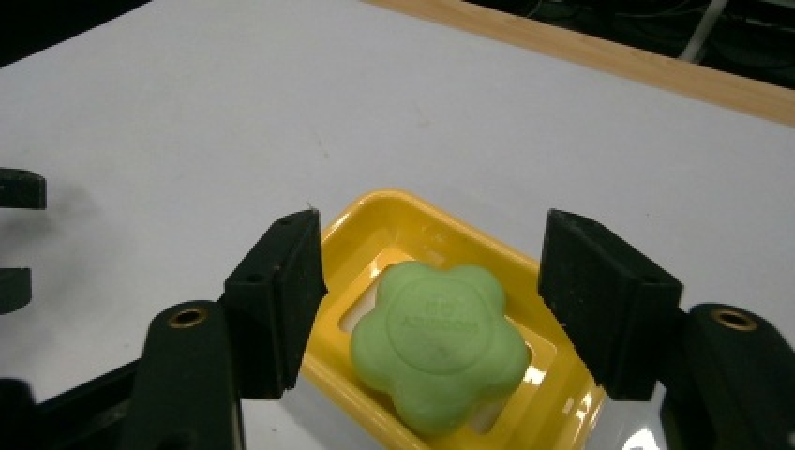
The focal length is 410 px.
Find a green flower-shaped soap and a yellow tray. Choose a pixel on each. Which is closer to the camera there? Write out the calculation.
Green flower-shaped soap: at (437, 345), depth ≈ 14.1 cm
Yellow tray: at (390, 229), depth ≈ 20.8 cm
Compare the depths: 14.1 < 20.8
Closer: green flower-shaped soap
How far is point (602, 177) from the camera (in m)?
0.241
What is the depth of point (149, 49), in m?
0.373
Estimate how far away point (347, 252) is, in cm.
19.8
